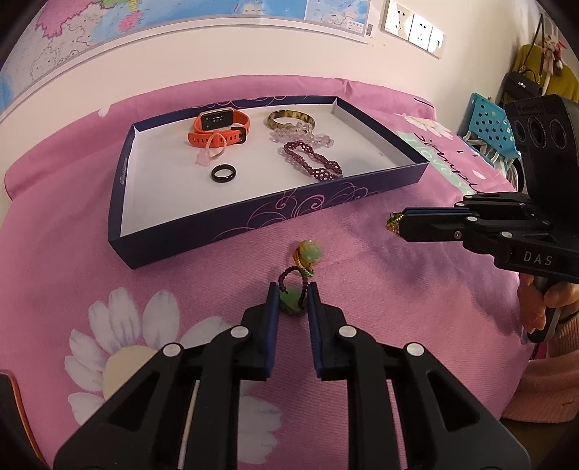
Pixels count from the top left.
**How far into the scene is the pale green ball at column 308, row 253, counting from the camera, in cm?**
14.0 cm

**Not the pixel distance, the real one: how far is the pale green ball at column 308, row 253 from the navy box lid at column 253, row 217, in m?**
0.042 m

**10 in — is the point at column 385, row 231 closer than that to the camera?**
yes

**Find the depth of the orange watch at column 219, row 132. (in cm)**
20.2 cm

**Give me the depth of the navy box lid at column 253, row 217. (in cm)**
14.4 cm

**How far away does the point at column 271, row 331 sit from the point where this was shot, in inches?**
3.3 in

